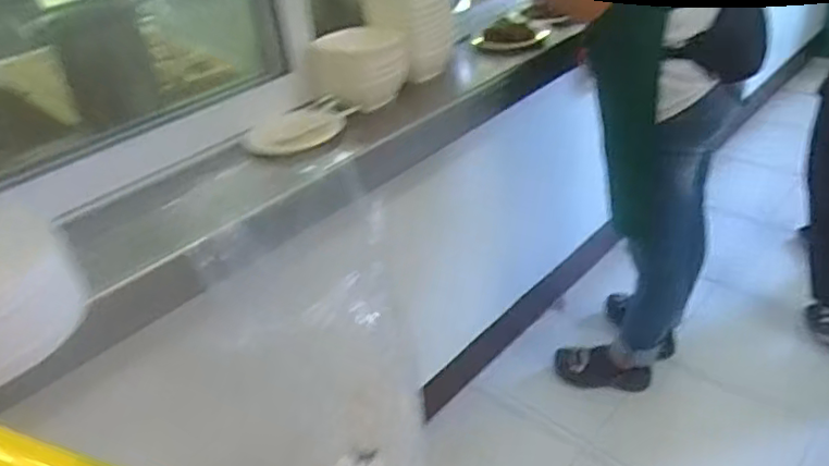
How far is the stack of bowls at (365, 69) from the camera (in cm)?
109.9
